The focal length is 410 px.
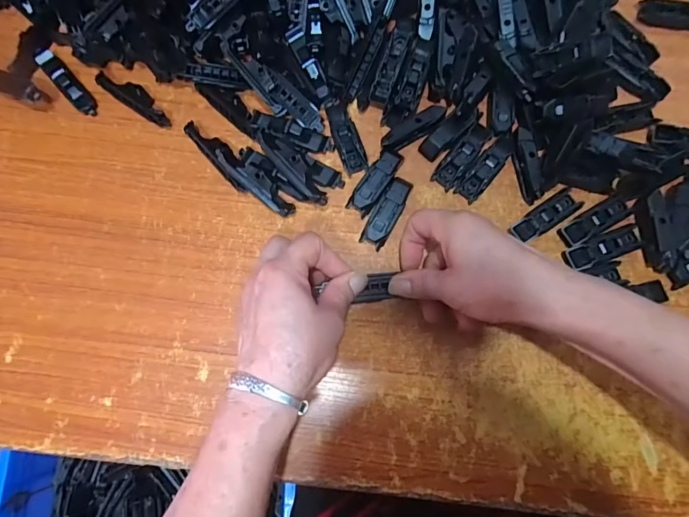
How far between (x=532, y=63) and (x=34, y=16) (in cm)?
46.8

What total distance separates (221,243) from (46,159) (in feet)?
0.60

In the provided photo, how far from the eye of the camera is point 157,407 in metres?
0.33

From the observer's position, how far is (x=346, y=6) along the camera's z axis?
0.36 metres

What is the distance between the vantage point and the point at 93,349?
338 millimetres

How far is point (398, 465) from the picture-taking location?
0.32 m

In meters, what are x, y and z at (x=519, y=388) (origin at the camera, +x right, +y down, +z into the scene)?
(0.141, 0.104, 0.332)

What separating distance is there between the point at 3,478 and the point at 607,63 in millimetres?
881

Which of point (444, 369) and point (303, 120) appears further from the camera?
point (303, 120)

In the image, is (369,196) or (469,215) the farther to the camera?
(369,196)

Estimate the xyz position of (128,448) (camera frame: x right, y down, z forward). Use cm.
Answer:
(-16.8, 14.8, 32.2)

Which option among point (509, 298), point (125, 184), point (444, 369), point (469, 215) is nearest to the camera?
point (509, 298)

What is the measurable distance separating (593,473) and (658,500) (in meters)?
0.05

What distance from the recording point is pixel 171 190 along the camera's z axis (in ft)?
1.21

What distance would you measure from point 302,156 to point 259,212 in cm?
6.3

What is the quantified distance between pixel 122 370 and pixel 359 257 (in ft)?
0.71

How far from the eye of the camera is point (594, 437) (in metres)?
0.32

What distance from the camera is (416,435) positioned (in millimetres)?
324

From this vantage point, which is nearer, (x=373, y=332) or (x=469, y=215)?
(x=469, y=215)

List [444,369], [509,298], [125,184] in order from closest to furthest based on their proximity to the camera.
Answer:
[509,298], [444,369], [125,184]

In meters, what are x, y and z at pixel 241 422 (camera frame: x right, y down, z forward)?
(-0.060, 0.096, 0.241)

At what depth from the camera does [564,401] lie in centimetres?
32.9

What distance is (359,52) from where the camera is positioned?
36.4cm
